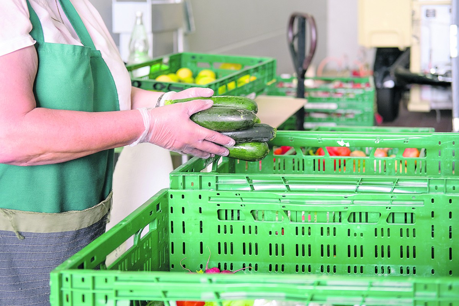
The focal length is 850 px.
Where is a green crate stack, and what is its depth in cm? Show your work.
Location: (335, 166)
Endpoints: (170, 175), (454, 155)
Apparent size = √((454 - 170)² + (175 - 155)²) = 285 px
Actual size ≈ 66.3 cm
Depth = focal length · actual size / apparent size = 850 · 66.3 / 285 = 197.7 cm
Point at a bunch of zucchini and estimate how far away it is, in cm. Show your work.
Location: (235, 124)
Endpoints: (167, 100), (268, 147)
Apparent size = √((268 - 167)² + (147 - 100)²) = 111 px
Actual size ≈ 23.0 cm
Depth = focal length · actual size / apparent size = 850 · 23.0 / 111 = 176.1 cm
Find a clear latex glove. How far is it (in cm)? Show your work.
Location: (183, 128)
Endpoints: (140, 109), (233, 144)
Apparent size = √((233 - 140)² + (144 - 109)²) = 99 px
Actual size ≈ 19.5 cm
Depth = focal length · actual size / apparent size = 850 · 19.5 / 99 = 167.4 cm
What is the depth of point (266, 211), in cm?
163.7
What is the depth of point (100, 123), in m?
1.566
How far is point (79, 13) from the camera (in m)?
1.779
